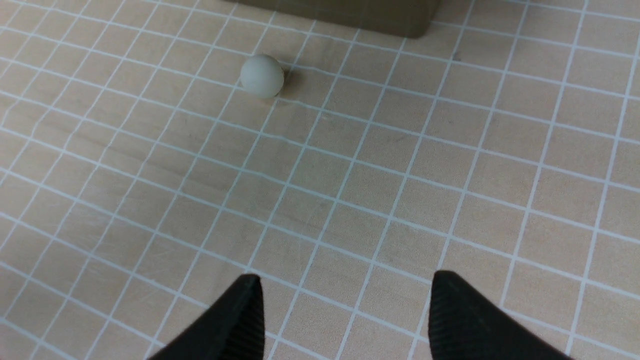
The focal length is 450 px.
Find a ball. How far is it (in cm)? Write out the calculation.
Position in the image: (261, 73)
Endpoints: (242, 66), (282, 84)
Apparent size = sqrt((282 - 242)^2 + (84 - 66)^2) = 44 px
True size: about 3.9 cm
Depth = focal length * true size / apparent size = 450 * 3.9 / 44 = 39.9 cm
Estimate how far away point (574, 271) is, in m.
0.322
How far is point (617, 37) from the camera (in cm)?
38.3
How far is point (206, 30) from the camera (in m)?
0.478
